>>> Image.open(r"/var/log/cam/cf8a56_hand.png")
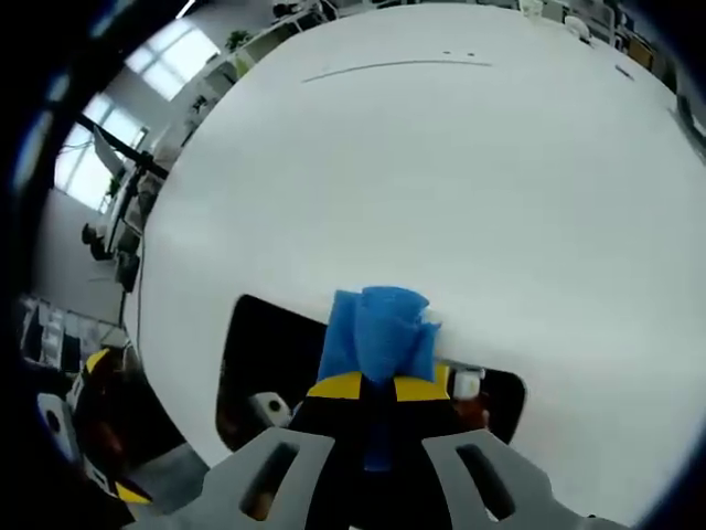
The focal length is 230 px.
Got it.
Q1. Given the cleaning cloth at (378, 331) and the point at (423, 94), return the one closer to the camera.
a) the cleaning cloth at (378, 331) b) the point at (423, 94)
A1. a) the cleaning cloth at (378, 331)

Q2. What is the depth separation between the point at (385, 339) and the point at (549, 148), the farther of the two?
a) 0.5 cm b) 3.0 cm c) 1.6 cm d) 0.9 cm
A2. b) 3.0 cm

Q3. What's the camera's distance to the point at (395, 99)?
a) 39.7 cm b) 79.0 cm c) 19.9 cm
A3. c) 19.9 cm

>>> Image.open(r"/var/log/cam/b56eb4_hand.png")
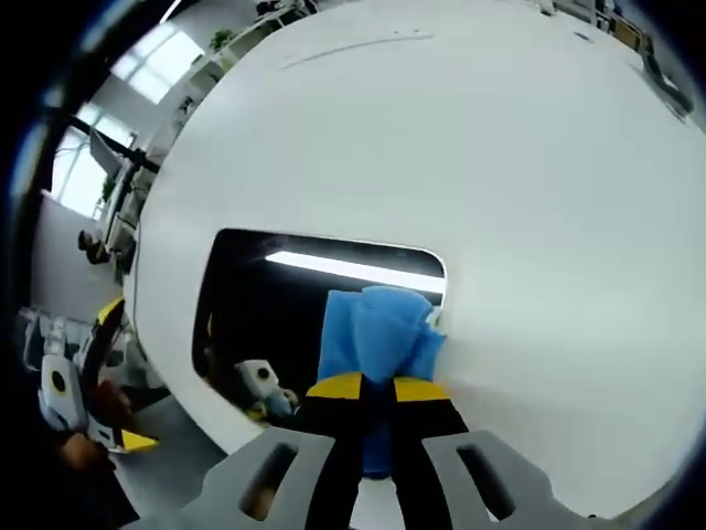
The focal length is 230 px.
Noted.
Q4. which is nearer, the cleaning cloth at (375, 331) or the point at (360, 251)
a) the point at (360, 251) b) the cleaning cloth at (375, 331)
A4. b) the cleaning cloth at (375, 331)

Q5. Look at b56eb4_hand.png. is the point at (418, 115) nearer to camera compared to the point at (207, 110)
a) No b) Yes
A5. b) Yes

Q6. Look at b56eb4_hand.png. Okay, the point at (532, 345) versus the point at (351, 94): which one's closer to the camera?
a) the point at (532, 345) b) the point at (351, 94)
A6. a) the point at (532, 345)

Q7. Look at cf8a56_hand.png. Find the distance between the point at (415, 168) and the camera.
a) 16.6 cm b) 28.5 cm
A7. a) 16.6 cm

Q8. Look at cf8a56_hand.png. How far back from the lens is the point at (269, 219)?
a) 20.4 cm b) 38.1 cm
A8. a) 20.4 cm

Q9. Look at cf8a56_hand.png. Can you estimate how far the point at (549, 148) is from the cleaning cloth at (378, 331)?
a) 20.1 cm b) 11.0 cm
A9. a) 20.1 cm

